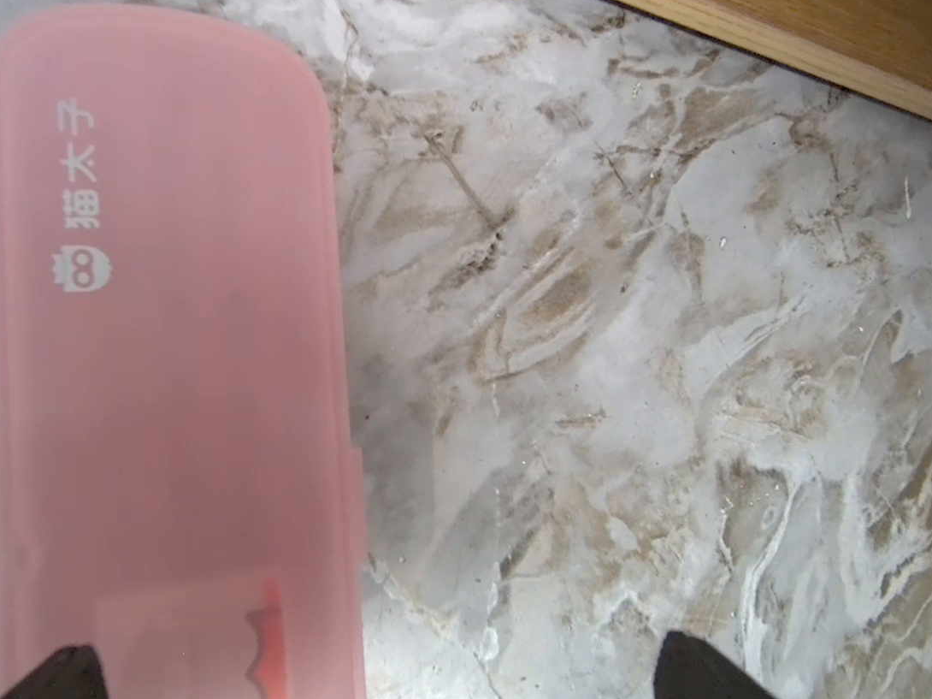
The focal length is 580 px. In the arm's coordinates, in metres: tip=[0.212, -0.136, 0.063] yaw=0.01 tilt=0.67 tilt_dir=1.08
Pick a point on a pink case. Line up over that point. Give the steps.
Pink case: pixel (177, 547)
Spot straight below the gripper: (321, 600)
Error right in the image ≈ -0.032 m
Error up in the image ≈ 0.013 m
Image right, in the arm's axes = (cos(yaw), sin(yaw)) = (cos(0.01), sin(0.01)) = (1.000, 0.010)
Image up, in the arm's axes = (-sin(yaw), cos(yaw)) = (-0.010, 1.000)
Move = error right × image right + error up × image up = -0.032 × (1.000, 0.010) + 0.013 × (-0.010, 1.000) = (-0.032, 0.013) m
Target = tip + move = (0.212, -0.136) + (-0.032, 0.013) = (0.180, -0.123) m
Length of the move = √((-0.032)² + 0.013²) = 0.035 m
Lined up before the move (within 0.02 m)? 0.035 ≥ 0.02, so no
